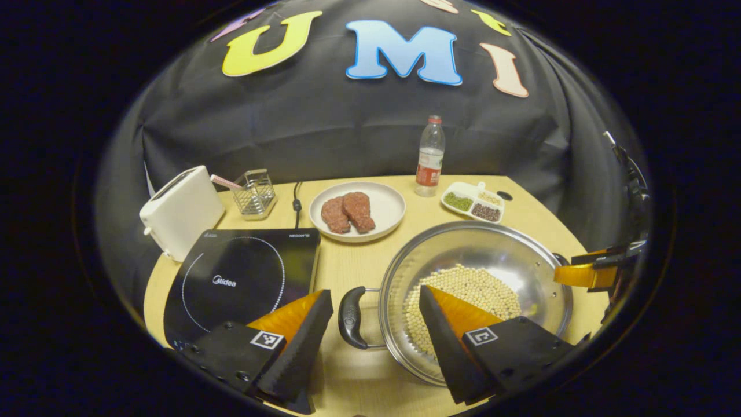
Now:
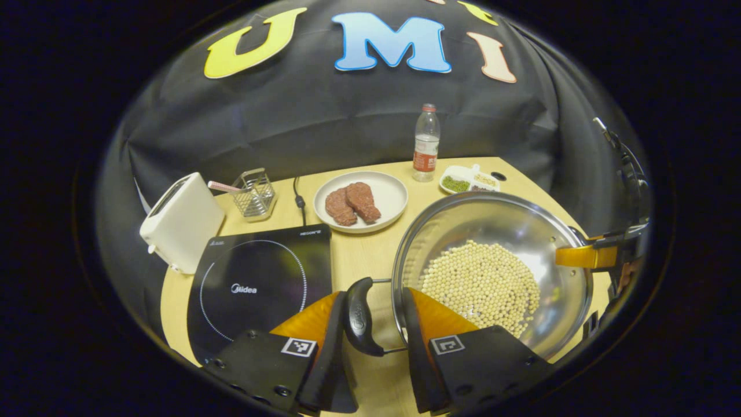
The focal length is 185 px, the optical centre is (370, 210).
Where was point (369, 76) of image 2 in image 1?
[379, 86]
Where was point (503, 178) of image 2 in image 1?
[509, 198]
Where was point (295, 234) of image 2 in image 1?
[285, 235]
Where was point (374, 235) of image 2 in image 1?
[365, 245]
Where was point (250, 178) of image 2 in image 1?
[253, 177]
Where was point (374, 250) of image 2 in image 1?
[362, 260]
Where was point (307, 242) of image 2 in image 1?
[295, 244]
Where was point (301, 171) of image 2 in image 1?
[304, 177]
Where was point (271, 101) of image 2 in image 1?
[282, 104]
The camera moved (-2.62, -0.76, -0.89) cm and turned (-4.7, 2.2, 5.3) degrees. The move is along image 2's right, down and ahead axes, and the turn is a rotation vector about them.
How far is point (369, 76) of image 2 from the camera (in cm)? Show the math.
Match in image 1: (379, 86)
Lens distortion: too large to triangulate
Depth ≈ 41.2 cm
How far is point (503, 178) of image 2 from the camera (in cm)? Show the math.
Match in image 1: (509, 198)
Lens distortion: too large to triangulate
Depth ≈ 51.0 cm
